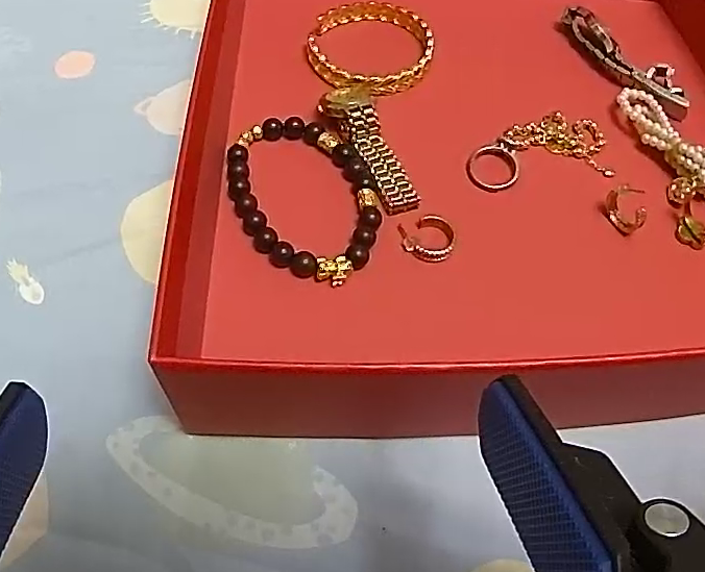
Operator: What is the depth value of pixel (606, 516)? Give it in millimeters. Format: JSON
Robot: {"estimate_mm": 81}
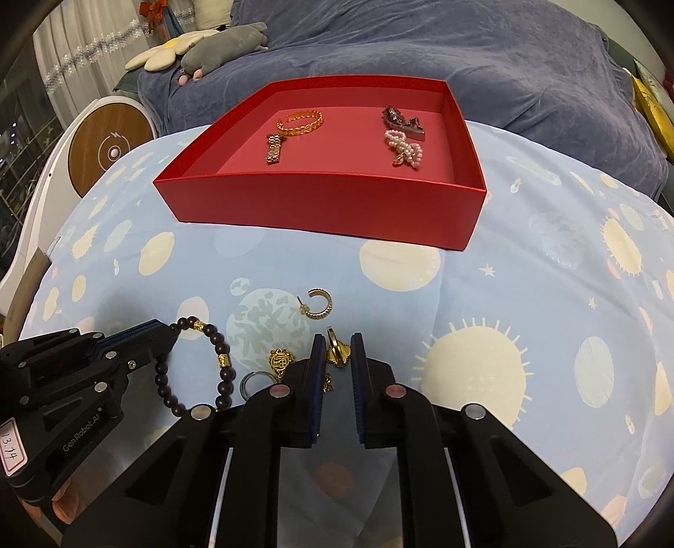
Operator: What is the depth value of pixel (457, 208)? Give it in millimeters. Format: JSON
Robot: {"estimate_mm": 127}
